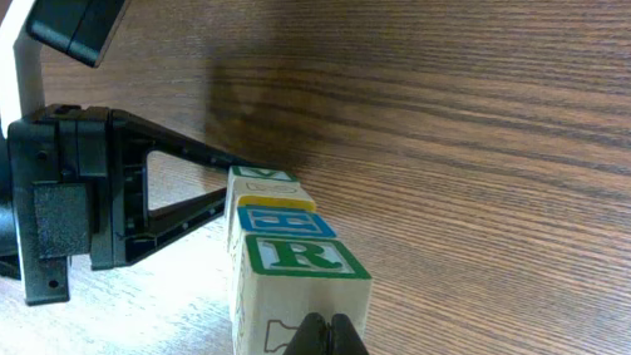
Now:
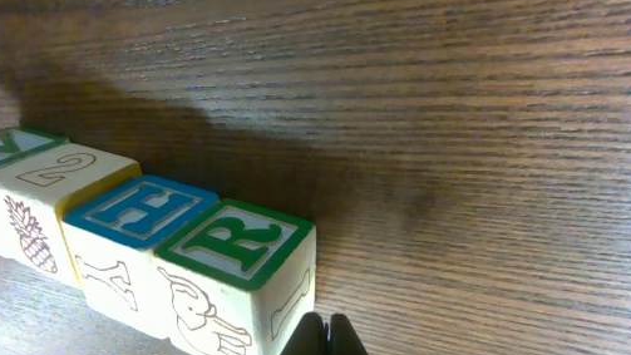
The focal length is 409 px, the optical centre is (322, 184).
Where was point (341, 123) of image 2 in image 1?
[407, 221]
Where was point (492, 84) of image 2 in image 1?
[482, 220]
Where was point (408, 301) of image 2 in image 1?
[418, 327]
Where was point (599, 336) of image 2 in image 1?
out of view
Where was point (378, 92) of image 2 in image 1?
[429, 210]
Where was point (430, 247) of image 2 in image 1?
[437, 296]
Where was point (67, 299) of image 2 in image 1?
[168, 292]
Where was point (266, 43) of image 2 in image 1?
[379, 174]
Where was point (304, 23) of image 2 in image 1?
[401, 171]
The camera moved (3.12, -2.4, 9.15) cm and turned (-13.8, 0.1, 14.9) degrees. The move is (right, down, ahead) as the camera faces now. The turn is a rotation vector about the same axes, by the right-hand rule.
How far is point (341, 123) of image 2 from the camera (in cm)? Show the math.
In image 1: (407, 221)
Lens distortion: small
With the camera's turn undone = (407, 221) rotated by (13.8, -0.1, -14.9) degrees = (401, 100)
Disparity in x = 401 - 341 = 60 px
Pixels from centre = 401 - 322 = 79 px
Depth = (focal length · move right - pixels from centre · move ahead) / disparity = (409 · 3.12 - 79 · 9.15) / 60 = (1276.08 - 722.85) / 60 = 553.23 / 60 = 9.2 cm
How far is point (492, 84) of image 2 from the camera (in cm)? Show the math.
In image 1: (482, 220)
Lens distortion: small
With the camera's turn undone = (482, 220) rotated by (13.8, -0.1, -14.9) degrees = (475, 79)
Disparity in x = 475 - 492 = -17 px
Pixels from centre = 475 - 322 = 153 px
Depth = (focal length · move right - pixels from centre · move ahead) / disparity = (409 · 3.12 - 153 · 9.15) / (-17) = (1276.08 - 1399.95) / (-17) = -123.87 / (-17) = 7.3 cm
